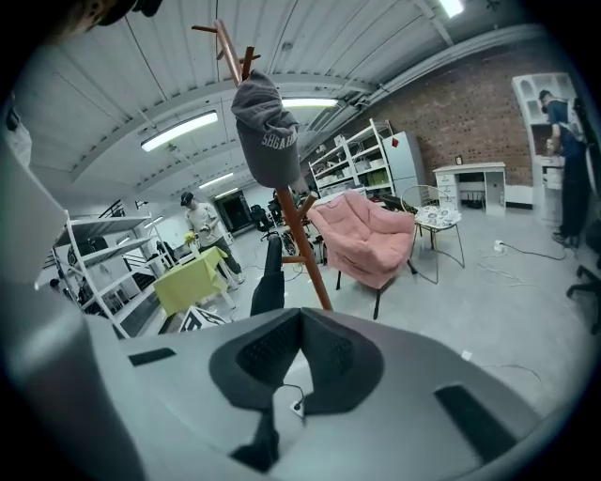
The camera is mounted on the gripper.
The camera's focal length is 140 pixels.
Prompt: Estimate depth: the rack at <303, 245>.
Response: 35.8 centimetres

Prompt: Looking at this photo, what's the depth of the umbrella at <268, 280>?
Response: 24.8 centimetres

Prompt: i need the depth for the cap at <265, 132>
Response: 19.5 centimetres

